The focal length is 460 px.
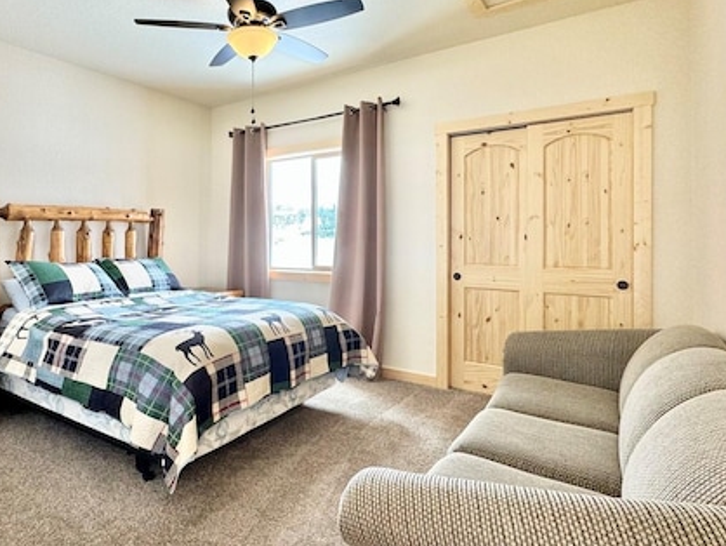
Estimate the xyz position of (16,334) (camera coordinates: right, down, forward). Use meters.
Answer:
(-2.03, 0.36, 2.43)

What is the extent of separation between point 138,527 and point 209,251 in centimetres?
346

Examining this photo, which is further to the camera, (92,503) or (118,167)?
(118,167)

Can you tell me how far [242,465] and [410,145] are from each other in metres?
2.69

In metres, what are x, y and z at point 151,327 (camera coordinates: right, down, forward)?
(-1.10, 0.28, 2.27)

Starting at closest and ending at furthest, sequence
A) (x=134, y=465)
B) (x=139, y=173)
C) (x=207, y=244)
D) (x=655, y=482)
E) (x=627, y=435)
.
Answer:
(x=655, y=482)
(x=627, y=435)
(x=134, y=465)
(x=139, y=173)
(x=207, y=244)

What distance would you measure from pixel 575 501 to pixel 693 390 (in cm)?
78

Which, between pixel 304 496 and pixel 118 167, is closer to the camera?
pixel 304 496

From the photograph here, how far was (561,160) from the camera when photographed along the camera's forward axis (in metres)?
3.39

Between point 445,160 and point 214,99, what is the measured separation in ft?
8.15

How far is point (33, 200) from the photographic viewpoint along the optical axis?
3187mm

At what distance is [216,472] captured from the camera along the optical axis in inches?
87.8

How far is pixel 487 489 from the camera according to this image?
93cm

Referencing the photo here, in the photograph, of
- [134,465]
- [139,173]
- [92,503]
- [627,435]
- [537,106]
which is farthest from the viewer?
[139,173]

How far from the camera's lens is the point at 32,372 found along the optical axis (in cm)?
229

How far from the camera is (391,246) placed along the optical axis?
394cm

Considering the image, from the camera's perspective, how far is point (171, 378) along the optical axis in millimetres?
1918

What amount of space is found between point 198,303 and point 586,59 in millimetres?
3080

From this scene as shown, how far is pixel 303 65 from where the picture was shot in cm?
373

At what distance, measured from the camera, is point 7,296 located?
2.84 m

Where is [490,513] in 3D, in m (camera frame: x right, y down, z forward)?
(0.21, 0.41, 0.87)

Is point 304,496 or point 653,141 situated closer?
point 304,496

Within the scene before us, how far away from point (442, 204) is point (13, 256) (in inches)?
129
